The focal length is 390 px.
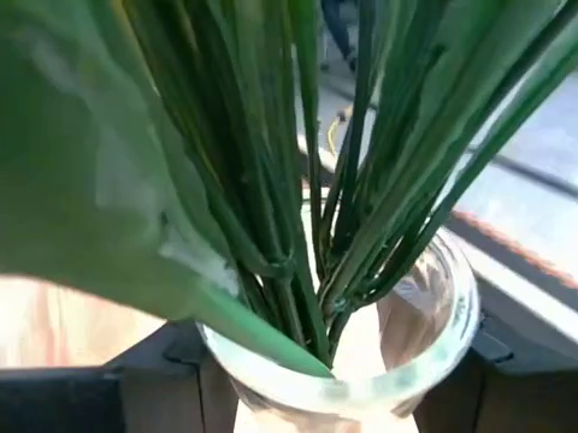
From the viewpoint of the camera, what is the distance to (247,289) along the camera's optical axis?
0.238ft

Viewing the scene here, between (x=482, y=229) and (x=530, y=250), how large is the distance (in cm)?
17.9

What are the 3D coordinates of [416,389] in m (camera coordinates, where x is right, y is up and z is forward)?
(0.021, -0.028, 0.064)

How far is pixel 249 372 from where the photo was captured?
6.6cm

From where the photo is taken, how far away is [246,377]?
6.6 centimetres

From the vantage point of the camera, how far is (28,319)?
301 millimetres

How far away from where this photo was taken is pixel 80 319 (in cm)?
29.1

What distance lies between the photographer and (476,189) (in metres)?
1.678

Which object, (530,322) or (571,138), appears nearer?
(530,322)

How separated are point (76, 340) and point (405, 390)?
27.7cm

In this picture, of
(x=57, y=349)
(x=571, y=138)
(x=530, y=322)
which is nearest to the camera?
(x=530, y=322)

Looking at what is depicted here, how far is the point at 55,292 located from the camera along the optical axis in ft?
1.050

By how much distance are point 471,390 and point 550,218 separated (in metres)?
1.683

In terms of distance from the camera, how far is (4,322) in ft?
0.990

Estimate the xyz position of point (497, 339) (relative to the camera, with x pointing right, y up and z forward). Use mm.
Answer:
(35, -21, 66)

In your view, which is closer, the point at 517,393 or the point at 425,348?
the point at 517,393

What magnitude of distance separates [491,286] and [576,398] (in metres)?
0.210

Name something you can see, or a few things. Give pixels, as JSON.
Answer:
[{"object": "clear glass vase", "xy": [458, 325]}]
